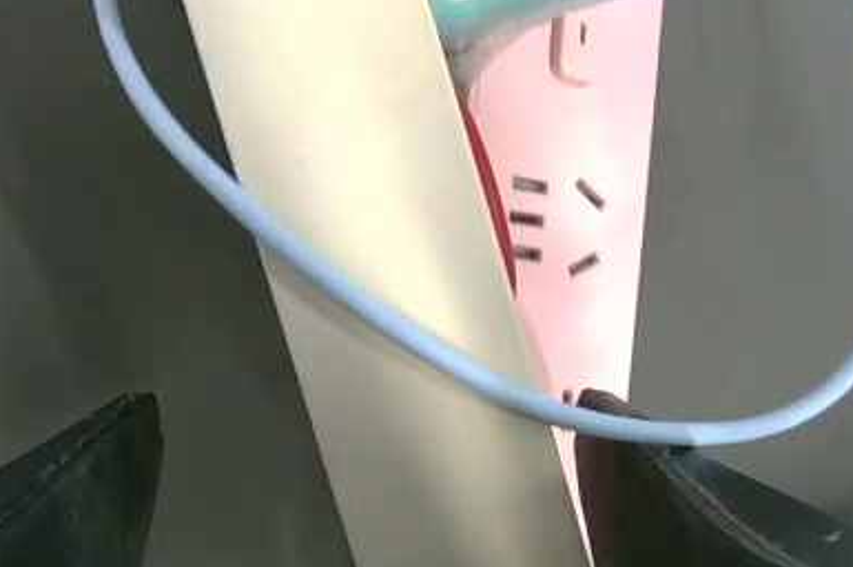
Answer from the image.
Would you say the socket strip at x=561, y=102 is less than 0.028 m from the gripper's fingertips? Format: JSON
Answer:
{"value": false}
